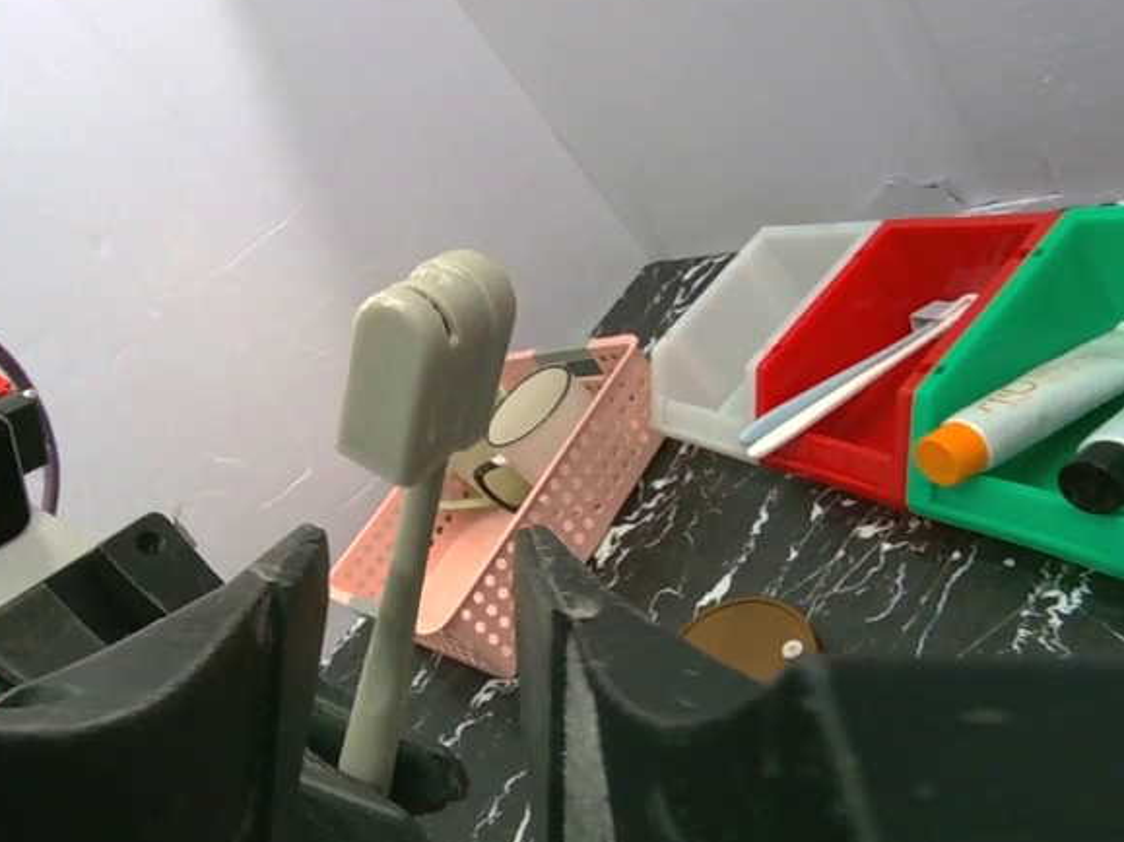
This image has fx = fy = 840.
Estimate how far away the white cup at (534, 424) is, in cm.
66.6
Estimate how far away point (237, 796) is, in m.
0.084
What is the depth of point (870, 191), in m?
0.695
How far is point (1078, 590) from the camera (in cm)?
39.1
